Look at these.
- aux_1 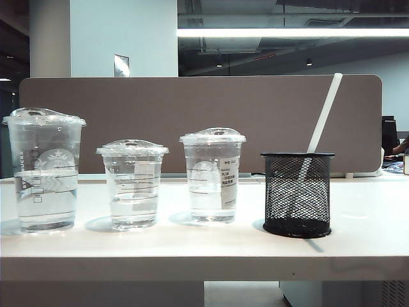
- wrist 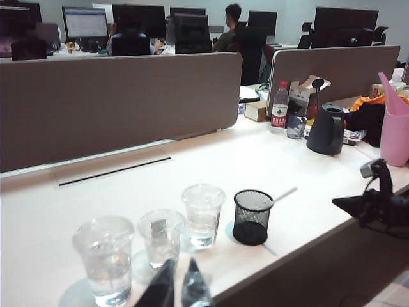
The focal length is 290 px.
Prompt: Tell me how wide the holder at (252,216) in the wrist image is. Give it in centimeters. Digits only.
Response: 8

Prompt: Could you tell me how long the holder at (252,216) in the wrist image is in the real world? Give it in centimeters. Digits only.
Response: 13

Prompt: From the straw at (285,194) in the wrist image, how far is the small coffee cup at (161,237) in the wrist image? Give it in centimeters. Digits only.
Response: 40

